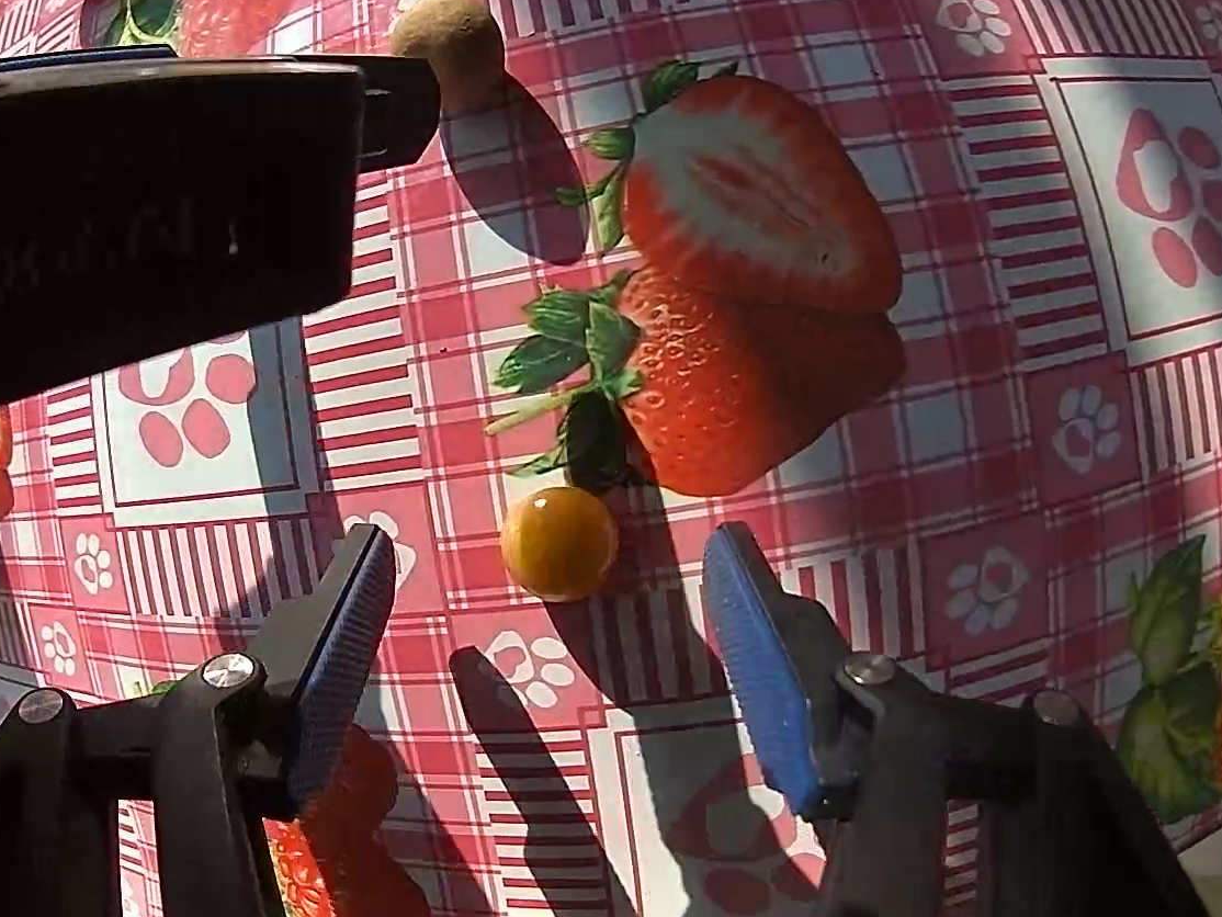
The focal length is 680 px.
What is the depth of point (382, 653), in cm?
13.6
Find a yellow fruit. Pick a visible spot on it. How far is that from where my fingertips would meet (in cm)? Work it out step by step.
Where the fingertips would meet: pixel (551, 554), depth ≈ 12.9 cm
Yellow fruit: pixel (563, 541), depth ≈ 11.5 cm
Forward = object depth − fingertip depth = 11.5 − 12.9 = -1.4 cm
Right of the fingertips ≈ 0.2 cm
Down from the fingertips ≈ -0.6 cm
Straight-line distance = √(forward² + right² + down²) = √((-1.4)² + 0.2² + (-0.6)²) = 1.5 cm
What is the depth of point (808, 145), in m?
0.126
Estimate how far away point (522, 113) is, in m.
0.139
